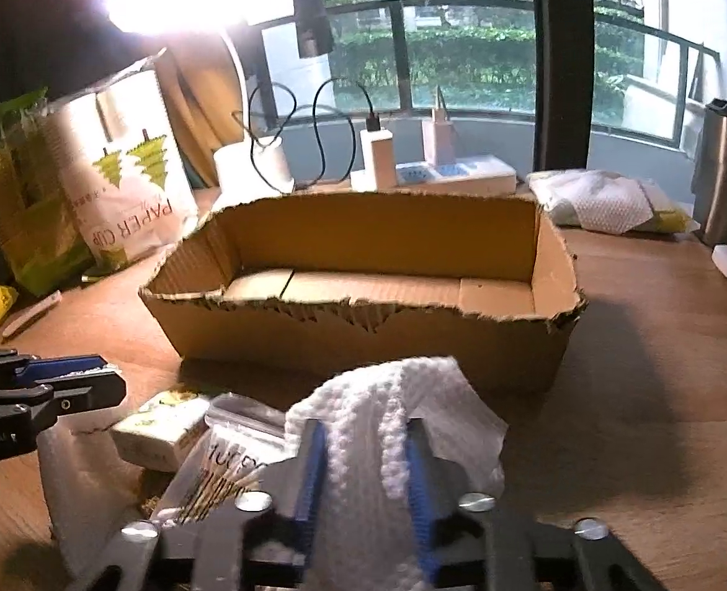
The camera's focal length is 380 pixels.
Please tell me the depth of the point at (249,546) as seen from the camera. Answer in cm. 6.0 cm
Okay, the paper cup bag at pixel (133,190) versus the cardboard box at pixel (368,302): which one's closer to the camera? the cardboard box
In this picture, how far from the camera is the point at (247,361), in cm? 23.9 cm
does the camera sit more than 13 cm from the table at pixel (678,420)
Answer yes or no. yes
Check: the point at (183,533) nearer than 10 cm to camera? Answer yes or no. yes
